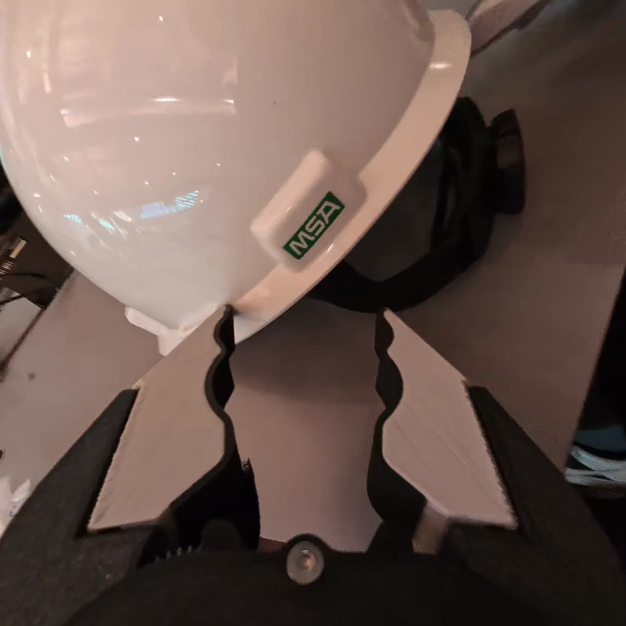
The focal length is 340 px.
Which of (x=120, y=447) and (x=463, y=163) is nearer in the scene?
(x=120, y=447)

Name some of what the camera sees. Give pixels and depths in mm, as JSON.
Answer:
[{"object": "glossy white plastic hard hat", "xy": [185, 121], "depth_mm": 117}, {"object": "grey table", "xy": [562, 217], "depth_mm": 179}]

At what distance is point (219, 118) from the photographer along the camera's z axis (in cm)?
11.7

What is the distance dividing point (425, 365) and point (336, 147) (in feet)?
0.27

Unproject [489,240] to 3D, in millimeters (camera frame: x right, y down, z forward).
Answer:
(95, -37, 188)

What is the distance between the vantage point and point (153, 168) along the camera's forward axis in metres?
0.12

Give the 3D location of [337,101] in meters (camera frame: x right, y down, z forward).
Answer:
(0.008, -0.071, 0.123)

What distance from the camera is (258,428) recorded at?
0.664ft

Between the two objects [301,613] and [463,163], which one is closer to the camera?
[301,613]

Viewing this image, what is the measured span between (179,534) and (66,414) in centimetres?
33.8

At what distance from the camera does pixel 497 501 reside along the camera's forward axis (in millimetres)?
61

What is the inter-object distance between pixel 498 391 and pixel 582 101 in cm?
18.4

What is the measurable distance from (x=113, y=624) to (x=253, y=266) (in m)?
0.11

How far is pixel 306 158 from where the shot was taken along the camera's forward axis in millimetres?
123

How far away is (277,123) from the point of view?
0.391 feet

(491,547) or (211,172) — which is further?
(211,172)

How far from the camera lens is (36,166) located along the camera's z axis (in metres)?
0.13

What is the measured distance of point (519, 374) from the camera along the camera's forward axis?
150mm
